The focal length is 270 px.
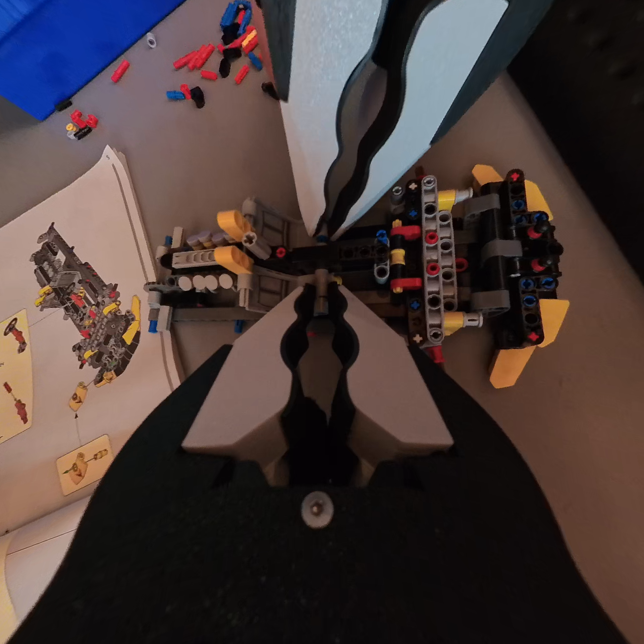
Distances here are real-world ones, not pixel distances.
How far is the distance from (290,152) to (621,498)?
20.3 cm

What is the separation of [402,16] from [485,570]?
14.8 cm

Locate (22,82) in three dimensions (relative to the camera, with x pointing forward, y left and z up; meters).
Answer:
(0.244, 0.270, 0.216)

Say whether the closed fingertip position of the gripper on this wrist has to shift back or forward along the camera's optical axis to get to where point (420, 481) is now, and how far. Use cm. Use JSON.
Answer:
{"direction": "back", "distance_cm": 9.5}

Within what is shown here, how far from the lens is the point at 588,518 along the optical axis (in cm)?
11.7

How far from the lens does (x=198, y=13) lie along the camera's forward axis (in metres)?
0.25

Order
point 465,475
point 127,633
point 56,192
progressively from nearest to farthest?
1. point 127,633
2. point 465,475
3. point 56,192

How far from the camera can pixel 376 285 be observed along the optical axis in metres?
0.15

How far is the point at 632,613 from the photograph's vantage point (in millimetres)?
108

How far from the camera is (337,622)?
38mm

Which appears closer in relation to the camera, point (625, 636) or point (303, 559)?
point (303, 559)

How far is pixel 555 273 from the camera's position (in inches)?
4.72

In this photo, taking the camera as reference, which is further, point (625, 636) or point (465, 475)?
point (625, 636)

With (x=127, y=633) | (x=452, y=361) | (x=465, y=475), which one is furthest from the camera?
(x=452, y=361)

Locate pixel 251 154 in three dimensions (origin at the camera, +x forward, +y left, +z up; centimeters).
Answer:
(20.3, 5.3, 12.6)

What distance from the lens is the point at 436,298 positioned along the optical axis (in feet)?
0.41

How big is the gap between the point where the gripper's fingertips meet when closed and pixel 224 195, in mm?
118

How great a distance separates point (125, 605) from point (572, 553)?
166 mm

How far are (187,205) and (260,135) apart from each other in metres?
0.08

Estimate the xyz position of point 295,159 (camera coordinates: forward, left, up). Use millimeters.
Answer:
(113, 11, 68)

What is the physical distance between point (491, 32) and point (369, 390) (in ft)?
0.39

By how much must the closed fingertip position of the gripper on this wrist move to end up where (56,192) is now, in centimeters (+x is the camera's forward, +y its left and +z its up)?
(9.2, 24.1, 10.3)

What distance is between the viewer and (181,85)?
0.23 metres

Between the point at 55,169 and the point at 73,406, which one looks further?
the point at 55,169

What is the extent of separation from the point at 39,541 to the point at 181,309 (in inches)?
5.89

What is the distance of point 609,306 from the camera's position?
132mm

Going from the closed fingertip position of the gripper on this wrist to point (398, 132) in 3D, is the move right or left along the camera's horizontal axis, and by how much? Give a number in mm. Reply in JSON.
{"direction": "right", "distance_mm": 30}
